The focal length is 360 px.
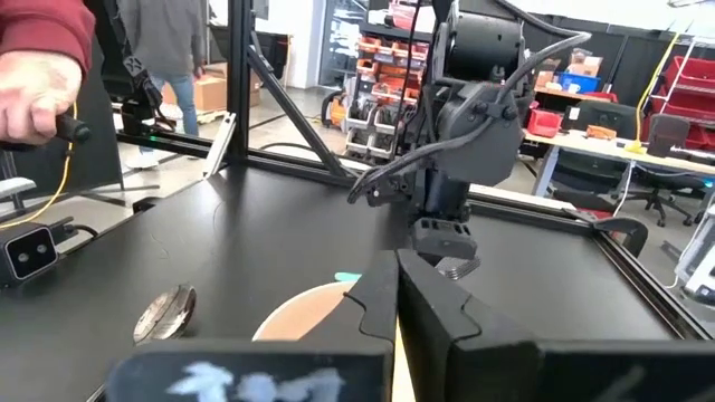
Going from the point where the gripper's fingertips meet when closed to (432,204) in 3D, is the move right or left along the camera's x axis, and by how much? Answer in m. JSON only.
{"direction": "right", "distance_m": 0.061}

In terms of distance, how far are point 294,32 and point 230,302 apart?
491.4 centimetres

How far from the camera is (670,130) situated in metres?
2.328

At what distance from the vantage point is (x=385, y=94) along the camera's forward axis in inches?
92.27

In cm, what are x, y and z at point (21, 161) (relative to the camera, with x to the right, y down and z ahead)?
(-181.9, -22.9, 192.8)

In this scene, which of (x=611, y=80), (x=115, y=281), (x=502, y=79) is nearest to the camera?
(x=502, y=79)

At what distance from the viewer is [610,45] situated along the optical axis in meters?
3.599

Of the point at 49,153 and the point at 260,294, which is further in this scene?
the point at 49,153

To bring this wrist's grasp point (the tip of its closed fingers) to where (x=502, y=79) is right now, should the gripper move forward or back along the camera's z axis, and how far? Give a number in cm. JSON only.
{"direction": "forward", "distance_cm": 22.0}

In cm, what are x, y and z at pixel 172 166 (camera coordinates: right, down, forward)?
(-144.5, -28.5, 277.6)

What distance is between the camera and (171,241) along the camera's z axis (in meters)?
0.457

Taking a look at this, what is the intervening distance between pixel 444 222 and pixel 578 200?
2.618 metres

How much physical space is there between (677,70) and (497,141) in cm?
463.9

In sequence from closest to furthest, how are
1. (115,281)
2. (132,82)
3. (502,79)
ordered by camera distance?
1. (502,79)
2. (115,281)
3. (132,82)

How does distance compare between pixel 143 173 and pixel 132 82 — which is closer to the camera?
pixel 132 82

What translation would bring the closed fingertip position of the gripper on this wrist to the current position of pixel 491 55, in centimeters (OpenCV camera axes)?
(10.6, -15.1, 21.3)

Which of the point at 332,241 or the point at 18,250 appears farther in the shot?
the point at 332,241

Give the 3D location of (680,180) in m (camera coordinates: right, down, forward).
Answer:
(2.828, -0.209, 3.161)

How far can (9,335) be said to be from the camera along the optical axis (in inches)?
11.84

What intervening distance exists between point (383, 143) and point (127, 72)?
1839 millimetres

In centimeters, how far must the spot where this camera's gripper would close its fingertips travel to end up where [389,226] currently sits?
48.2

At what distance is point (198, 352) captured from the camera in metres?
0.035

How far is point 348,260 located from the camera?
48.2cm

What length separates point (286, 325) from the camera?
0.308 metres

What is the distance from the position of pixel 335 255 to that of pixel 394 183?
0.157m

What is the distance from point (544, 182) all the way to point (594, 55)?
2.083m

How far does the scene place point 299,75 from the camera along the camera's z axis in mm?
4854
